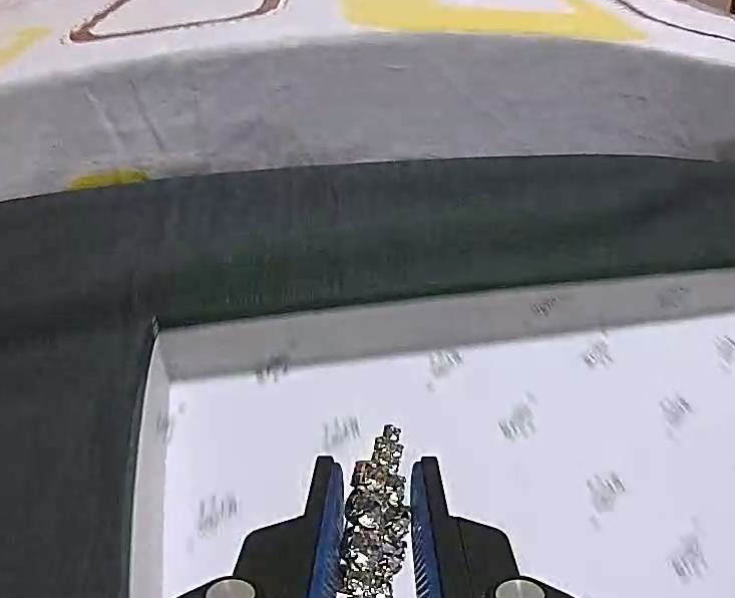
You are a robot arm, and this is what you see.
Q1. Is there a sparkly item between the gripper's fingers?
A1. Yes, there is.

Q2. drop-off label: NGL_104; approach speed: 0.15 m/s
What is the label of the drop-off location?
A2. The drop-off label is NGL_104.

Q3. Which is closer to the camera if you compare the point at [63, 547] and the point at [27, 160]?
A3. The point at [63, 547].

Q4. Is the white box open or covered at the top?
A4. The white box is open at the top.

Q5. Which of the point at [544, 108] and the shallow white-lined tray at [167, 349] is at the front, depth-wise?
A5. The shallow white-lined tray at [167, 349].

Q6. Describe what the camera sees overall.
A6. A black gripper with blue inner pads is positioned around a shiny, jewelled item over a white, shallow box with faint grey printed marks. The box sits on a dark green surface. Beyond that is a pale grey and white area with yellow and brown markings.

